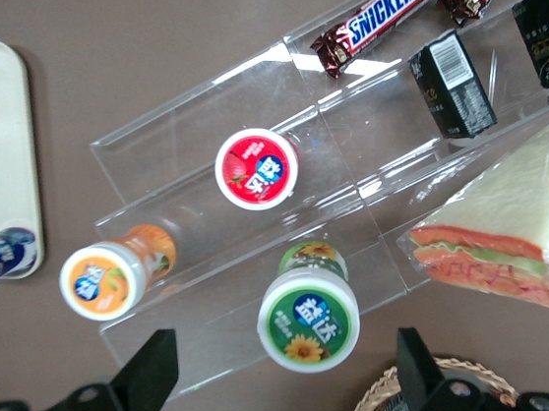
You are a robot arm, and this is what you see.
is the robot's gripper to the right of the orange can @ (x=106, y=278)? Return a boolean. true
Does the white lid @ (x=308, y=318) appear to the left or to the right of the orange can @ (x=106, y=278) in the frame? right
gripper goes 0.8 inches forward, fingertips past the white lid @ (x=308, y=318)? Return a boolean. false
